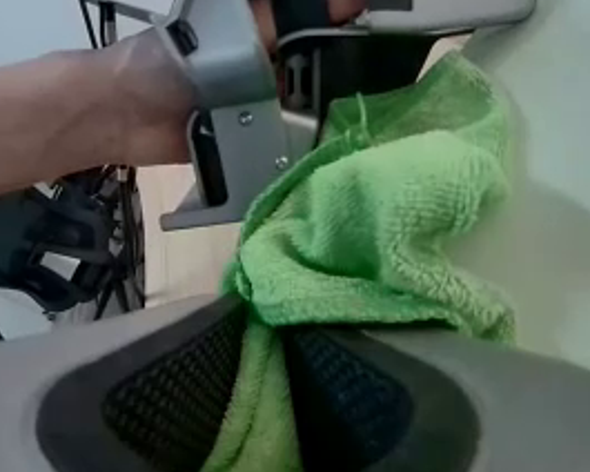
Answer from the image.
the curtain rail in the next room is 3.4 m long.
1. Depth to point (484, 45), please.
11.3 cm
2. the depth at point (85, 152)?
13.1 cm
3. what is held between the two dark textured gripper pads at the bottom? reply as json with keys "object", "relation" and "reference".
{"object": "green cloth", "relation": "between", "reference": "gripper pads"}
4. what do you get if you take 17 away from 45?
45 minus 17 is 28.
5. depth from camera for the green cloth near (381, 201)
9.7 cm
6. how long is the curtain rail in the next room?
the curtain rail is 3.4 m long.
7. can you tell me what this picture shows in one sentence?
it's a close-up from a gripper's camera, with a cloth pinched in its jaws, a person's arm and a grey metal device nearby, and a pale surface on the right.
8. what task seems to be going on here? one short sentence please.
a gripper seems to be picking up or handling a piece of fabric.
